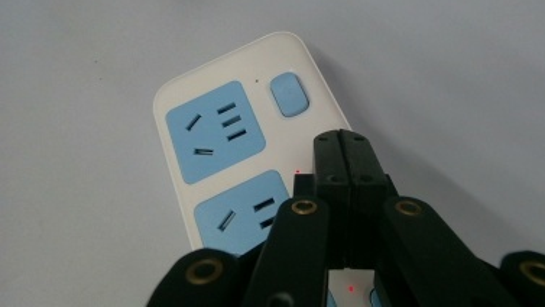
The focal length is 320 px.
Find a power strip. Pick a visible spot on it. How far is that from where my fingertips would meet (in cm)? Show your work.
Where the fingertips would meet: at (330, 151), depth ≈ 11.2 cm
Power strip: at (232, 148), depth ≈ 11.9 cm
Ahead = object depth - fingertip depth = 11.9 - 11.2 = 0.7 cm
Right of the fingertips ≈ -3.7 cm
Down from the fingertips ≈ -0.1 cm
Straight-line distance = √(ahead² + right² + down²) = √(0.7² + (-3.7)² + (-0.1)²) = 3.8 cm
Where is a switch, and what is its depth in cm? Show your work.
Pixel: (288, 93)
Edges: (276, 101), (302, 88)
Apparent size = √((302 - 276)² + (101 - 88)²) = 29 px
Physical size ≈ 1.1 cm
Depth = focal length · physical size / apparent size = 320 · 1.1 / 29 = 12.1 cm
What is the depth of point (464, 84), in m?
0.145
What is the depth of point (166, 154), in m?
0.122
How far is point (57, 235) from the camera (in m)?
0.148
